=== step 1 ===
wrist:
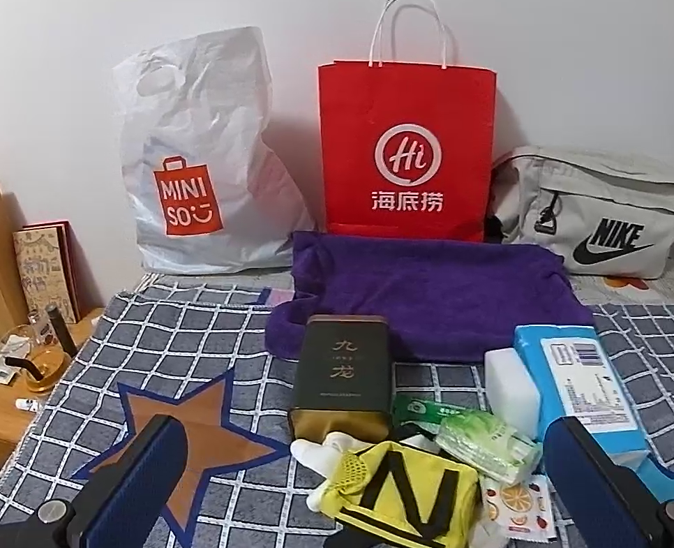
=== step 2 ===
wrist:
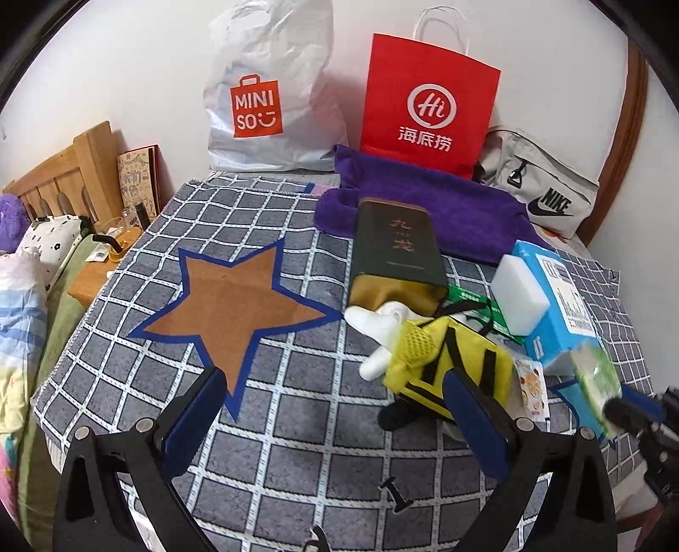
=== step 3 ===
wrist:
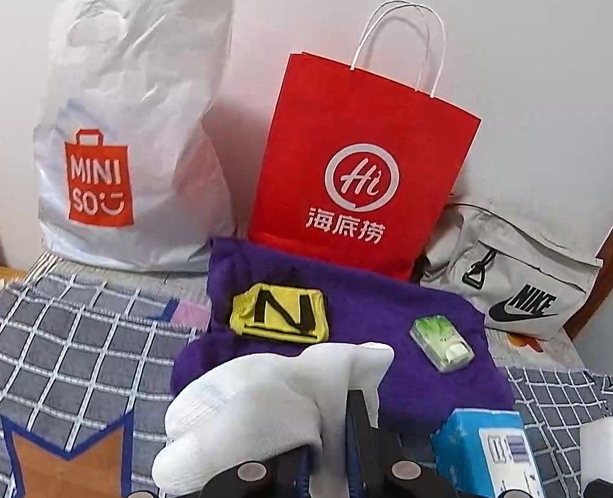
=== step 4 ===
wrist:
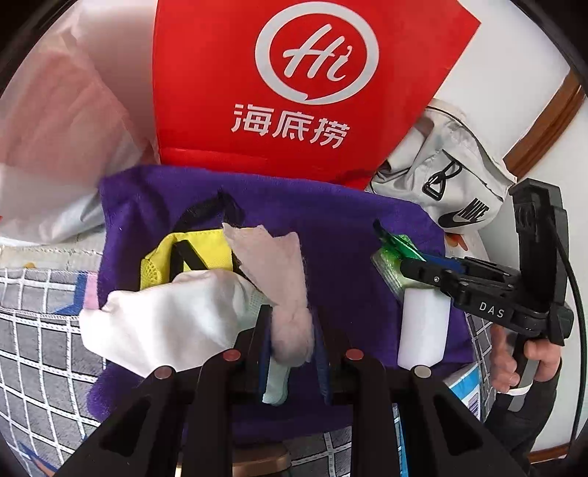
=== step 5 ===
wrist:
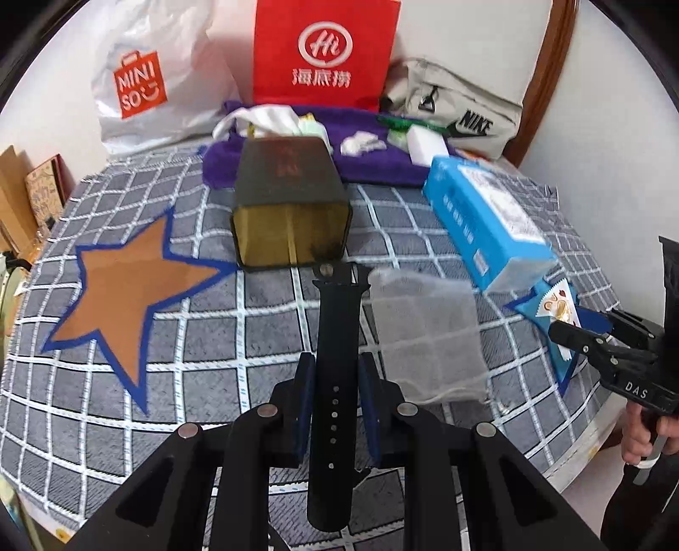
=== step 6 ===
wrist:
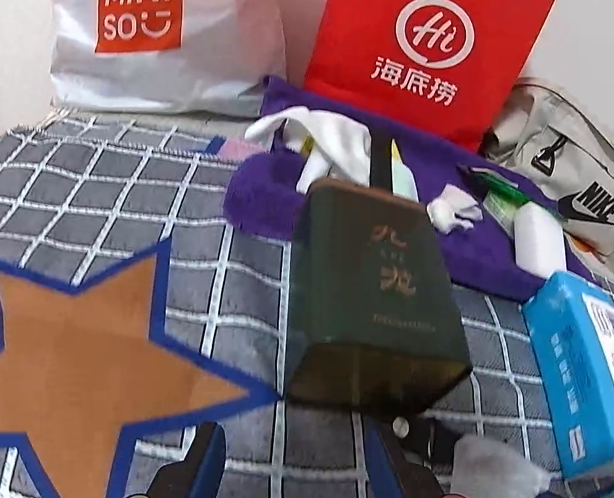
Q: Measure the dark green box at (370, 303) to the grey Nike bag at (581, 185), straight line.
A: About 45.1cm.
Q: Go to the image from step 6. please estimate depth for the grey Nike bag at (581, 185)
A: About 42.0cm.
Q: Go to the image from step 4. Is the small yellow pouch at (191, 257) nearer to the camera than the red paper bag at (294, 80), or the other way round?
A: The red paper bag.
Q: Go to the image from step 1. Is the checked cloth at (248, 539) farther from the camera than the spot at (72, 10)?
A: No.
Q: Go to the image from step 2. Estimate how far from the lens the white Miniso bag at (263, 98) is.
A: About 28.4cm.
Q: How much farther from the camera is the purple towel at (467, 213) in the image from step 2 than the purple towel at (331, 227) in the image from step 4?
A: 15.5cm.
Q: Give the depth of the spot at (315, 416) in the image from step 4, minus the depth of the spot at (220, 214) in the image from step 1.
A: -38.2cm.
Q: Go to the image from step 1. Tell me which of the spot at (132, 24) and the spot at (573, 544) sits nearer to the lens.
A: The spot at (573, 544).
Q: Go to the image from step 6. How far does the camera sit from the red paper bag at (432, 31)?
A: About 34.3cm.
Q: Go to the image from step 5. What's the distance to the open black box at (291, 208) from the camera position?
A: About 15.4cm.
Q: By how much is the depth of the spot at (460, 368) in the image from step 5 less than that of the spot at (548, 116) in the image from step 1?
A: 43.0cm.
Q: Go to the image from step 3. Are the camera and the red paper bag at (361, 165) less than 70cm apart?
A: Yes.
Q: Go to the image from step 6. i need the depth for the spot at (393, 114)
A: About 41.7cm.
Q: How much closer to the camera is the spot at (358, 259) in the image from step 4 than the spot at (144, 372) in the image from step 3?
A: 7.0cm.
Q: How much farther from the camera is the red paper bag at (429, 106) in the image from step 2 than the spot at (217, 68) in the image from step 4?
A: 22.8cm.
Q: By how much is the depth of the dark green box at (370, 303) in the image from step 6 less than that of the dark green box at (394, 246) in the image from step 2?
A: 5.0cm.
